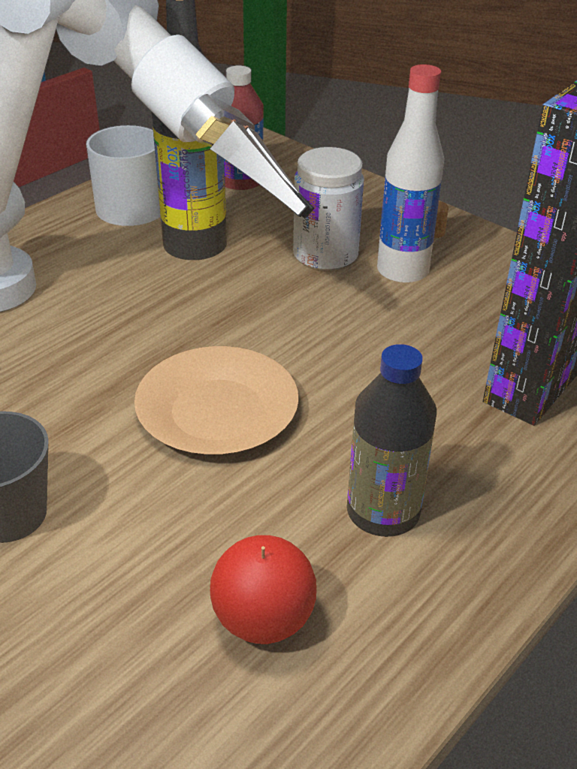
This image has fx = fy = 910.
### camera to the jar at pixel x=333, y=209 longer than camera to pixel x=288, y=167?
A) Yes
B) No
B

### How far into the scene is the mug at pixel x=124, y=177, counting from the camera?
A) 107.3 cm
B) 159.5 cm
A

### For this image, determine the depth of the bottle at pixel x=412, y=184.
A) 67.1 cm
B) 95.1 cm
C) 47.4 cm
B

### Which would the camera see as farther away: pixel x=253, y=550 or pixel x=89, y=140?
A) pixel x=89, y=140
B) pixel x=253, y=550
A

